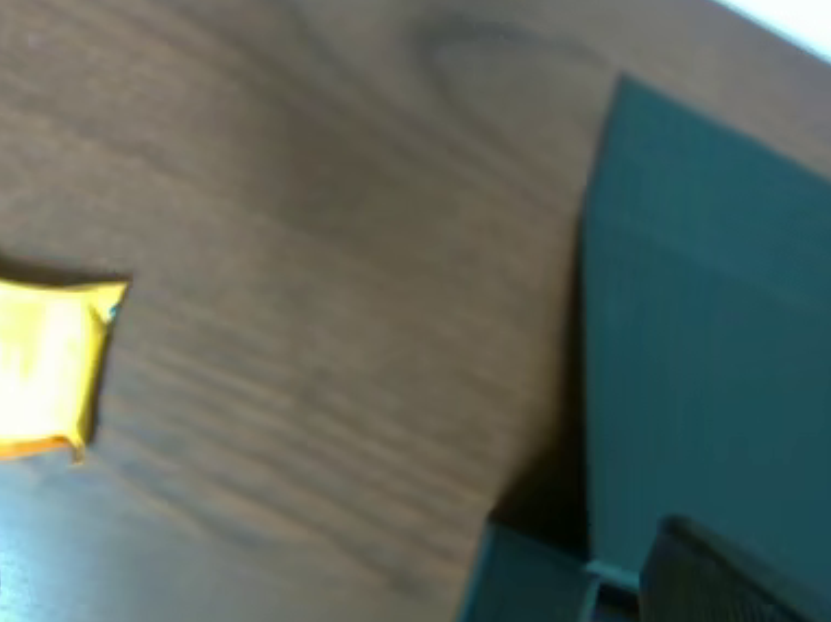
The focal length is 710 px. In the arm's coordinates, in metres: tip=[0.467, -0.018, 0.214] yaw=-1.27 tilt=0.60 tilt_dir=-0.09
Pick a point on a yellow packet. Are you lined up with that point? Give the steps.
Yellow packet: at (33, 328)
Going straight down, the gripper lands at: (177, 423)
Gap right in the image ≈ -0.058 m
Gap up in the image ≈ 0.038 m
Image right, in the arm's axes = (cos(yaw), sin(yaw)) = (cos(-1.27), sin(-1.27)) = (0.296, -0.955)
Image up, in the arm's axes = (-sin(yaw), cos(yaw)) = (0.955, 0.296)
Move = gap right × image right + gap up × image up = -0.058 × (0.296, -0.955) + 0.038 × (0.955, 0.296) = (0.019, 0.067) m
New position = tip + move = (0.467, -0.018) + (0.019, 0.067) = (0.486, 0.049) m
Length of the move = √(0.019² + 0.067²) = 0.070 m
Lined up (within 0.02 m)? 0.070 ≥ 0.02, so no
